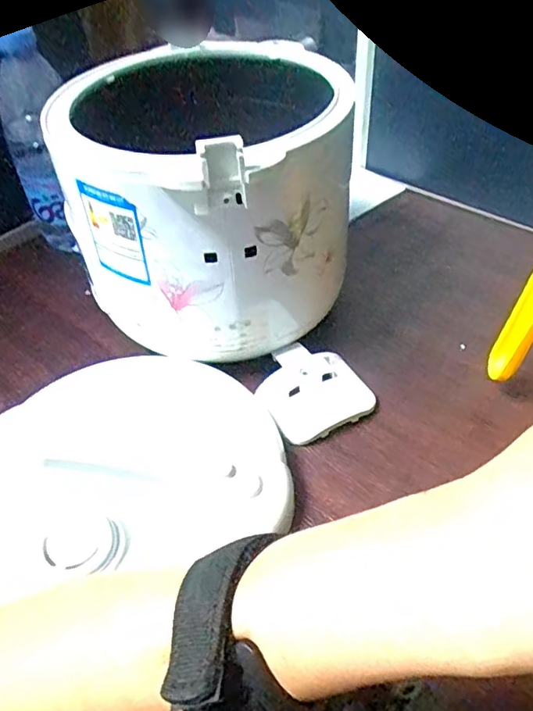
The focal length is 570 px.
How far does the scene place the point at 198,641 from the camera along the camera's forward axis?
16.2 centimetres

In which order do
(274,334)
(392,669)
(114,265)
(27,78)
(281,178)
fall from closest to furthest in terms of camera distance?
(392,669) → (281,178) → (114,265) → (274,334) → (27,78)

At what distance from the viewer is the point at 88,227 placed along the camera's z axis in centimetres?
36.0

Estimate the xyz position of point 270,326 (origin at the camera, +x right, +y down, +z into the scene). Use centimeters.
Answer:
(0.2, -2.1, 39.8)

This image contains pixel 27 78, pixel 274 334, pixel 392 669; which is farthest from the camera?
pixel 27 78

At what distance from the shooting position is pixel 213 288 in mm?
363

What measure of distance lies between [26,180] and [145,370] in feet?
0.727

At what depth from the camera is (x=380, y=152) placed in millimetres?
640

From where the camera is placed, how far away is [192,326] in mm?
387

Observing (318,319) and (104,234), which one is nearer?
(104,234)

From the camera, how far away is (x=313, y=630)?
0.158m

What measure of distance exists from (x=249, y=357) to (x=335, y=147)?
0.154 metres

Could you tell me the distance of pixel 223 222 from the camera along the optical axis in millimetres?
323

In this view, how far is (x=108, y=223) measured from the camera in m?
0.350

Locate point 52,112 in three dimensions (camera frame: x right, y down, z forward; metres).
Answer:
(-0.139, -0.158, 0.368)

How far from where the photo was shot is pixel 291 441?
384 mm

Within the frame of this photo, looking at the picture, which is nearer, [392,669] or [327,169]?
[392,669]

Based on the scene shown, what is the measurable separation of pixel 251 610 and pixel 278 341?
0.860 feet

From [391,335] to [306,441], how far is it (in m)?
0.125

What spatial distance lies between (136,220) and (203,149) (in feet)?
0.212

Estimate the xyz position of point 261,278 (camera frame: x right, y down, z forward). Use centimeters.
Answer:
(-0.3, -5.0, 36.4)

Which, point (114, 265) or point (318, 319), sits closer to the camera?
point (114, 265)

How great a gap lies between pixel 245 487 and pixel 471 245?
1.188 ft
